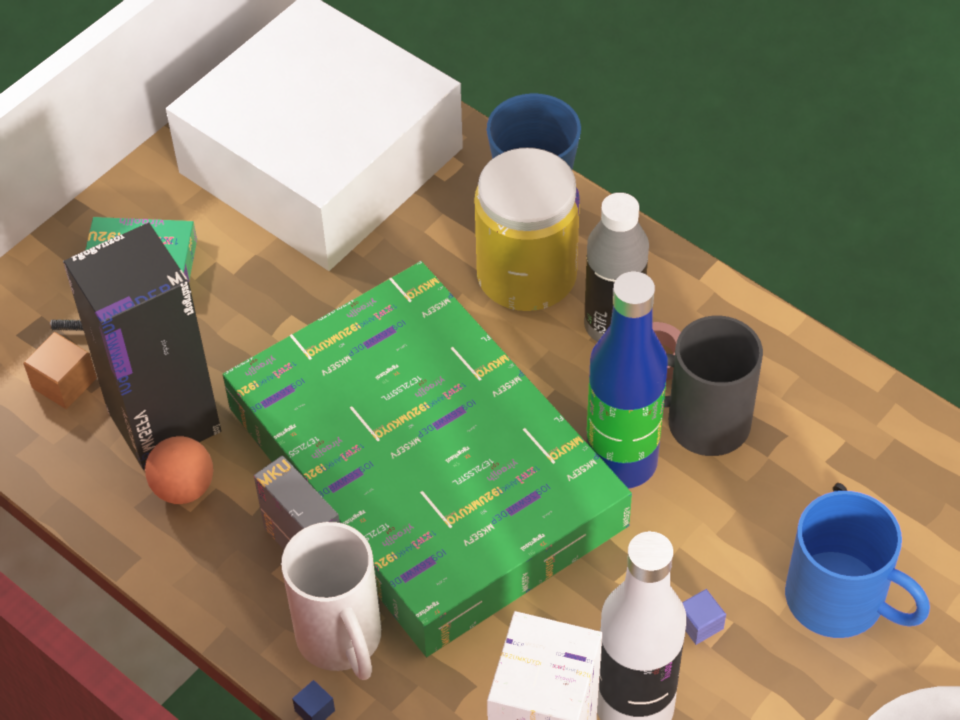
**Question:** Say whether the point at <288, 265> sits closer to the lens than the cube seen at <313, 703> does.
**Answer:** no

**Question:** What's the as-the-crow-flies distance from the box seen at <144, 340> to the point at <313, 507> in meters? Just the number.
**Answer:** 0.18

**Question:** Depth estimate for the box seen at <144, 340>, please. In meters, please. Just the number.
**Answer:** 1.55

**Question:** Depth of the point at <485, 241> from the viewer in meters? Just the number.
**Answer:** 1.71

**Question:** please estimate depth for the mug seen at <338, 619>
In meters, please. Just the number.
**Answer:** 1.50

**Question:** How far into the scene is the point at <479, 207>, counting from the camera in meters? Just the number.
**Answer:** 1.70

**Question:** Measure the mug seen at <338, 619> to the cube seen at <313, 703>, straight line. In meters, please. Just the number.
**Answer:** 0.07

